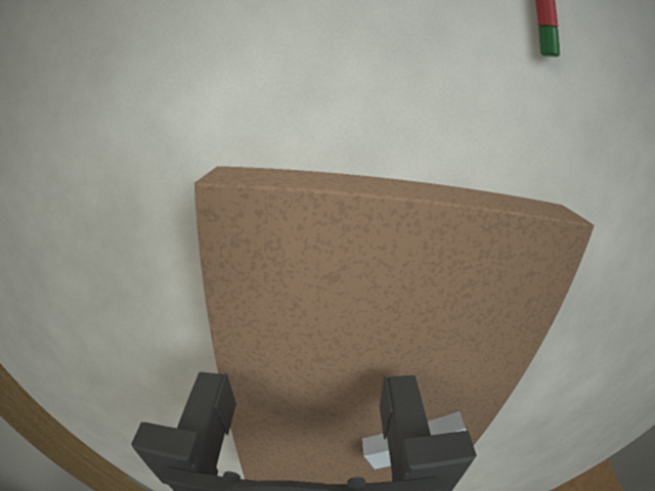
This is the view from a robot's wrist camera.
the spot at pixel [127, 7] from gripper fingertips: 17.2 cm
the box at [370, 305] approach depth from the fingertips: 0.8 cm
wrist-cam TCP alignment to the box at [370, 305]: right: 2.4 cm / up: 3.9 cm
